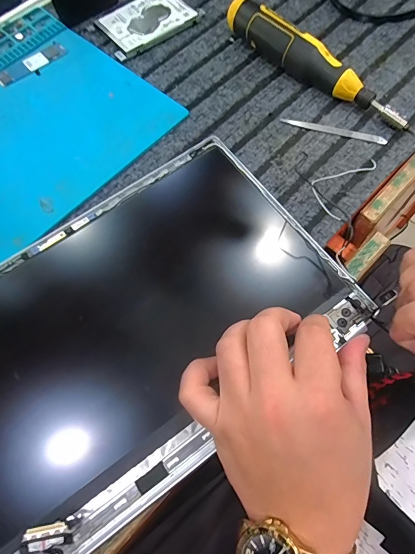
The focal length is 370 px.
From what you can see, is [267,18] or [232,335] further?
[267,18]

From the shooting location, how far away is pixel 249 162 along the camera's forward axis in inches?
13.81

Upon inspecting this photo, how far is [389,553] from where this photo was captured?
0.758 ft

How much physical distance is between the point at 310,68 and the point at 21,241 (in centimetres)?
31.7

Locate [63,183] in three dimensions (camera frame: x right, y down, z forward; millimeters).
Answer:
(-133, -86, 351)

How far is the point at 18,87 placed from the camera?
1.308ft

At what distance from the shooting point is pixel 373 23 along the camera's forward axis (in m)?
0.416

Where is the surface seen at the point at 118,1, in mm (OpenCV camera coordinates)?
(-104, -324, 452)

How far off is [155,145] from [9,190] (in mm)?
141

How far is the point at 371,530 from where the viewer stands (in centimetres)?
25.2

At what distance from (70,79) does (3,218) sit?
0.171 m

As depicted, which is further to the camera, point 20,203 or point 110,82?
point 110,82

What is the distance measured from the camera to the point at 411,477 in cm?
26.3

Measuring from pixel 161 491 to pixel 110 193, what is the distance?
0.251 metres

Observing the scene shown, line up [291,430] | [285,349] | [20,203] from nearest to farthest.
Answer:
1. [291,430]
2. [285,349]
3. [20,203]

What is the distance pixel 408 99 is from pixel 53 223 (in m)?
0.366

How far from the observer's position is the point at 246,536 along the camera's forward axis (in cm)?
21.2

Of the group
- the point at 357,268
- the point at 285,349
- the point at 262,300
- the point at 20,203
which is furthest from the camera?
the point at 262,300

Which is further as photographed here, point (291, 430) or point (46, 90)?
point (46, 90)

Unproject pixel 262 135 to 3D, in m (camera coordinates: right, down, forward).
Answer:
(0.055, -0.138, 0.364)

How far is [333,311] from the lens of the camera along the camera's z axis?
28.6cm

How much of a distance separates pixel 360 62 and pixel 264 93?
0.364 ft

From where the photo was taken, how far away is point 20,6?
444 millimetres
